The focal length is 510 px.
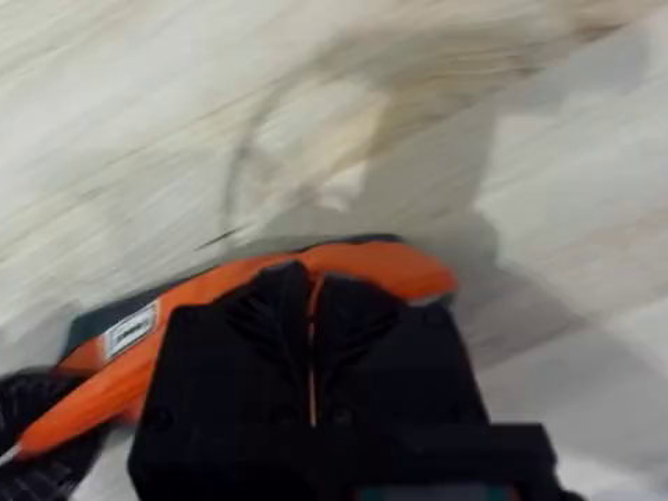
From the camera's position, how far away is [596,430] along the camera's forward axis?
0.29 m

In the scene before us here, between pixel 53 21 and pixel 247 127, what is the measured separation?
0.13 m

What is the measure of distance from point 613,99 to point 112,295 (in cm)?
30.1

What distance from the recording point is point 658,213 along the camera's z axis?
27.1 cm

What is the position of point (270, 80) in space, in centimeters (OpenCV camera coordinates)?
(-3.5, -9.5, 28.0)

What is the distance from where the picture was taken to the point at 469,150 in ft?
0.90

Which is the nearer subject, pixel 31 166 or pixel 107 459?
pixel 31 166

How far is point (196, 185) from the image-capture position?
11.53 inches

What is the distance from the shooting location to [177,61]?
11.15 inches

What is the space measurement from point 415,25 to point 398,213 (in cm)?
9.9

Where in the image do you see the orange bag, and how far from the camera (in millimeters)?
(379, 265), 240 millimeters

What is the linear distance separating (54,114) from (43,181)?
41 millimetres

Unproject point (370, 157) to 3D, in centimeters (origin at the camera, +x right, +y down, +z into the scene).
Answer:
(2.0, -5.1, 28.1)

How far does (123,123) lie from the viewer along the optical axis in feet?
0.96

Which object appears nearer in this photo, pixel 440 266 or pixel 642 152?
pixel 440 266

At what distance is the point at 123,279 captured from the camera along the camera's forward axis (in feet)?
1.00

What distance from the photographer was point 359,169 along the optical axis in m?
0.28

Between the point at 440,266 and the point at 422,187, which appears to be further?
the point at 422,187
